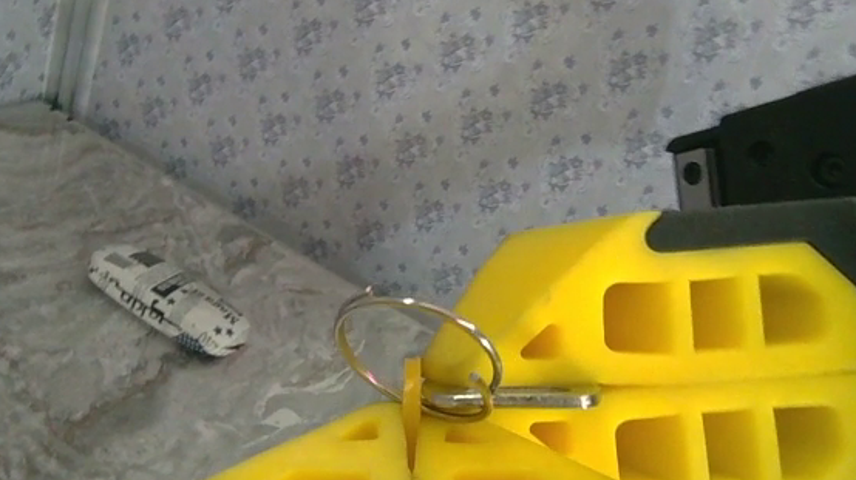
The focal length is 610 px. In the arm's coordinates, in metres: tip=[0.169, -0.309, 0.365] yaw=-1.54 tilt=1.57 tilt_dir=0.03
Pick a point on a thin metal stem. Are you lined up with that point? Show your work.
Thin metal stem: pixel (541, 398)
Going straight down, the gripper lands at: (410, 438)
Error right in the picture: about 0.012 m
Error up in the picture: about -0.005 m, after correcting for the viewing angle (in raw pixels, the point is above the landing spot)
Picture right, in the arm's axes = (cos(yaw), sin(yaw)) = (cos(-1.54), sin(-1.54)) = (0.031, -1.000)
Picture up, in the arm's axes = (-sin(yaw), cos(yaw)) = (1.000, 0.031)
Move = error right * picture right + error up * picture up = 0.012 * (0.031, -1.000) + (-0.005) * (1.000, 0.031) = (-0.005, -0.012) m
Target = tip + move = (0.169, -0.309) + (-0.005, -0.012) = (0.164, -0.321) m
Distance to move = sqrt((-0.005)^2 + (-0.012)^2) = 0.013 m
Lined up (within 0.02 m)? 0.013 < 0.02, so yes
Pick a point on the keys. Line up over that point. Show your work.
Keys: pixel (410, 395)
Going straight down, the gripper lands at: (410, 438)
Error right in the picture: about -0.005 m
Error up in the picture: about -0.005 m, after correcting for the viewing angle (in raw pixels, the point is above the landing spot)
Picture right, in the arm's axes = (cos(yaw), sin(yaw)) = (cos(-1.54), sin(-1.54)) = (0.031, -1.000)
Picture up, in the arm's axes = (-sin(yaw), cos(yaw)) = (1.000, 0.031)
Move = error right * picture right + error up * picture up = -0.005 * (0.031, -1.000) + (-0.005) * (1.000, 0.031) = (-0.005, 0.005) m
Target = tip + move = (0.169, -0.309) + (-0.005, 0.005) = (0.164, -0.304) m
Distance to move = sqrt((-0.005)^2 + 0.005^2) = 0.007 m
Lined up before the move (within 0.02 m)? 0.007 < 0.02, so yes
